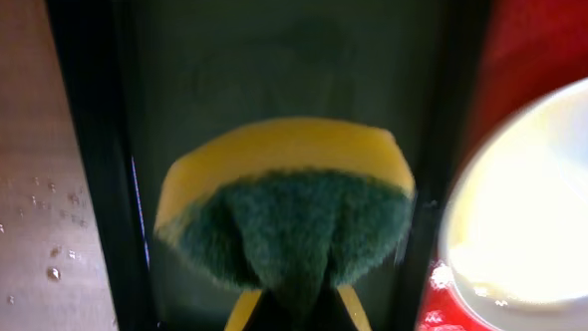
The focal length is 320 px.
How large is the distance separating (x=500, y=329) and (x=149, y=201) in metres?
0.252

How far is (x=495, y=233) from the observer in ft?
0.678

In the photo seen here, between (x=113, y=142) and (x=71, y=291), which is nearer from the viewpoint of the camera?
(x=113, y=142)

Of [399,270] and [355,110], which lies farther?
[399,270]

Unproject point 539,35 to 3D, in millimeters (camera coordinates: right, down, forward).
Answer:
(130, -69, 165)

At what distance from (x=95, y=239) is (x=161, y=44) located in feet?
0.485

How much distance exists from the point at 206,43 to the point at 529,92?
0.181 metres

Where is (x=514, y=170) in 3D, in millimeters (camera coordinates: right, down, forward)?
(135, 3, 191)

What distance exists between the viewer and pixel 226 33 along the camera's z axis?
174 millimetres

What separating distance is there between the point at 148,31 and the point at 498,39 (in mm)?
187

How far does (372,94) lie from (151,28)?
0.125m

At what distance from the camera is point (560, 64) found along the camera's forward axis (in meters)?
0.169

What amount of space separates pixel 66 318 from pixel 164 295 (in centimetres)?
9.2

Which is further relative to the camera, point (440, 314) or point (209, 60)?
point (440, 314)

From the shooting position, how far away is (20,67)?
19.1 cm

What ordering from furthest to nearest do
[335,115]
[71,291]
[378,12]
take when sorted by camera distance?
[71,291]
[335,115]
[378,12]

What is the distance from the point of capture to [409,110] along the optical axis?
0.182 metres

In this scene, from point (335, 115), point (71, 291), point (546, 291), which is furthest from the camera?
point (71, 291)

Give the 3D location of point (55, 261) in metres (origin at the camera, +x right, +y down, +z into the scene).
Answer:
(-0.175, 0.071, 0.241)

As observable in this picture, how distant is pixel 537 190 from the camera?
19.5 centimetres

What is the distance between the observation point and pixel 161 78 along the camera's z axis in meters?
0.184

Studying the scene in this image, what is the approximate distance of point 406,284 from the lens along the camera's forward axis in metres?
0.212

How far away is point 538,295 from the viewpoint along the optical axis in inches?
8.69
